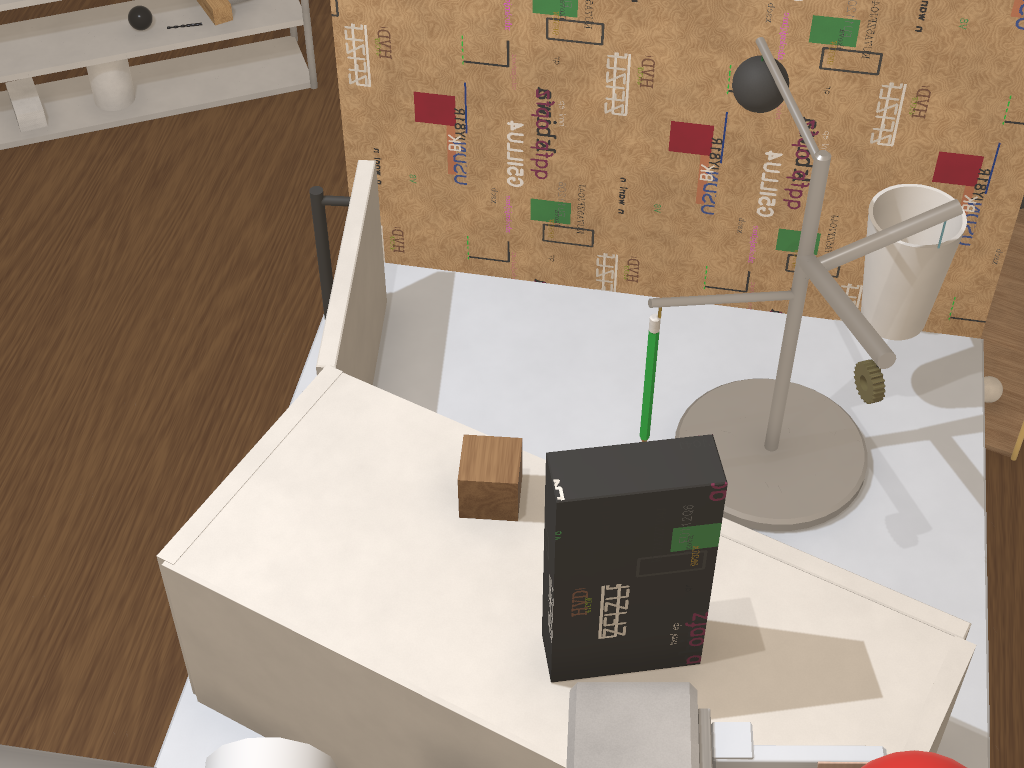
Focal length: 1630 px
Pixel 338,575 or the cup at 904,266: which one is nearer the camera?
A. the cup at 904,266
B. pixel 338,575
B.
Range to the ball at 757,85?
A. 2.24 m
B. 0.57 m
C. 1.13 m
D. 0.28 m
C.
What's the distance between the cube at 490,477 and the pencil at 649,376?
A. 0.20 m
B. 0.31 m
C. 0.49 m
A.
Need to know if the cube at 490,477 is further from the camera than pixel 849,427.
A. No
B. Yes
A.
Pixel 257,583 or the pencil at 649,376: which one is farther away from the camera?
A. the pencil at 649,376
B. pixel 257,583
A.
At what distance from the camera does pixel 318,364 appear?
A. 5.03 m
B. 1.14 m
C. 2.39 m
B.
